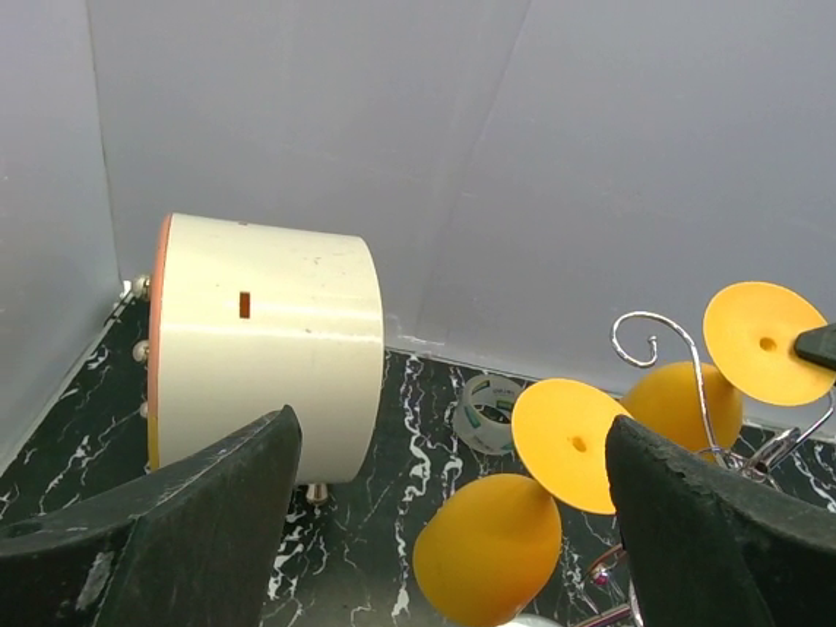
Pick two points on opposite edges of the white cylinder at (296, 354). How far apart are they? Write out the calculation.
Physical span ≈ 16.7 cm
Endpoints: (149, 338), (381, 364)
Span in pixels = √((381 - 149)² + (364 - 338)²) = 233 px
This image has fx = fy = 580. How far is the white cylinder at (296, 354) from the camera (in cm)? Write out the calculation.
Depth = focal length · physical span / span in pixels = 580 · 16.7 / 233 = 41.6 cm
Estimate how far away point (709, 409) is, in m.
0.36
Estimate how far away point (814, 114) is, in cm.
64.0
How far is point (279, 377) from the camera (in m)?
0.43
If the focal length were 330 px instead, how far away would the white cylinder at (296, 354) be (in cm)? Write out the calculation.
Depth = focal length · physical span / span in pixels = 330 · 16.7 / 233 = 23.7 cm
